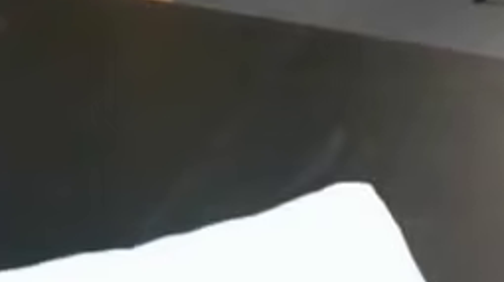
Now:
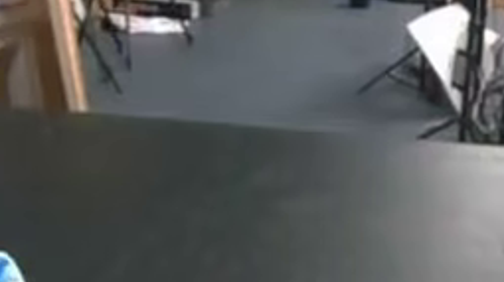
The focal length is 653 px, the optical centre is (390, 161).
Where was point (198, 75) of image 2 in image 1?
out of view
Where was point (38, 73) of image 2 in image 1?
out of view
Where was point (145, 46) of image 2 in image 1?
out of view
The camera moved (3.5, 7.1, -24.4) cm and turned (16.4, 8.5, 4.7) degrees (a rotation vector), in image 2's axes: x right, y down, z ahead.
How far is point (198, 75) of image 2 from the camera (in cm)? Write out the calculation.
Same point in image 1: out of view, so can't triangulate
Estimated depth ≈ 353.5 cm
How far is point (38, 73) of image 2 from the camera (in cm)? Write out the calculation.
Same point in image 1: out of view, so can't triangulate
Estimated depth ≈ 121.0 cm
